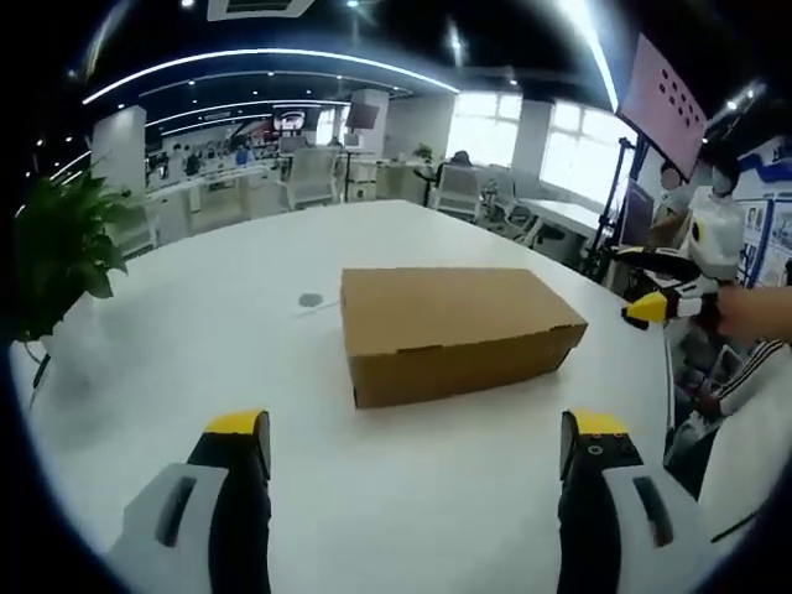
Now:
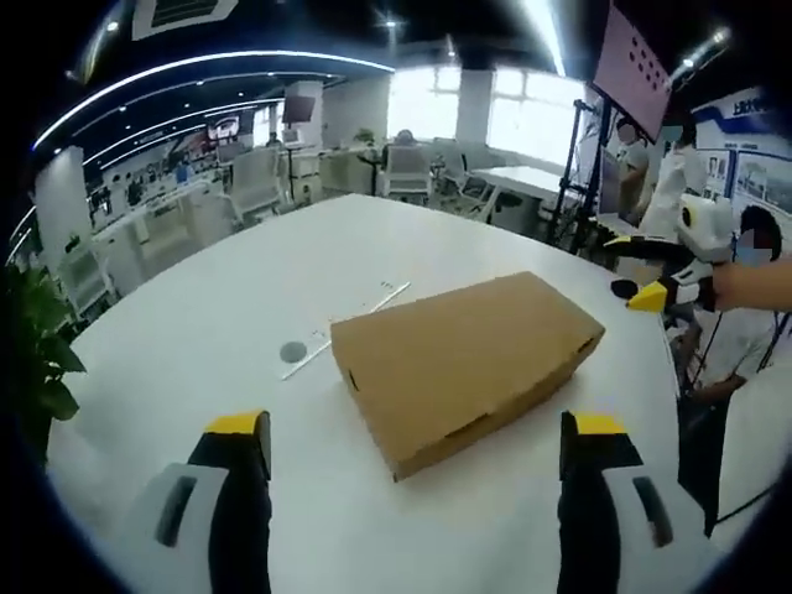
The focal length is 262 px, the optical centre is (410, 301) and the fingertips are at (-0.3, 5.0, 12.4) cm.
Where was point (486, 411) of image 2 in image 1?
[442, 344]
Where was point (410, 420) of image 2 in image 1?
[378, 334]
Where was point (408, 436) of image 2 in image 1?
[372, 344]
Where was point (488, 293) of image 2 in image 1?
[481, 275]
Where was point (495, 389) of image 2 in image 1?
[459, 332]
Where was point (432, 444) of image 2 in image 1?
[387, 355]
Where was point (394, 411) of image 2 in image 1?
[368, 326]
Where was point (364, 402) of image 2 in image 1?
[347, 318]
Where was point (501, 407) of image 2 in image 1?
[458, 346]
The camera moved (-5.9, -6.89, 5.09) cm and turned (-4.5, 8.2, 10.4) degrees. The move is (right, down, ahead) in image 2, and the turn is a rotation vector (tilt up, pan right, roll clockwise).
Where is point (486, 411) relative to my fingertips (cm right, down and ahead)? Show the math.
Match in image 1: (442, 344)
Lens distortion: too large to triangulate
Estimated depth ≈ 18.9 cm
Right of the camera ≈ 6.1 cm
Down from the camera ≈ 8.7 cm
Offset = (right, down, depth) − fingertips = (6.1, 8.7, 18.9) − (-0.3, 5.0, 12.4) = (6.4, 3.7, 6.5) cm
Is that point where the fingertips would close? no
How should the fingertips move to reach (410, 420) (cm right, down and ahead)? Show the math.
Match in image 1: (378, 334)
Lens distortion: too large to triangulate
Estimated depth ≈ 18.1 cm
Right of the camera ≈ 0.0 cm
Down from the camera ≈ 8.8 cm
Offset = (right, down, depth) − fingertips = (0.0, 8.8, 18.1) − (-0.3, 5.0, 12.4) = (0.3, 3.8, 5.7) cm
Is that point where the fingertips would close? no
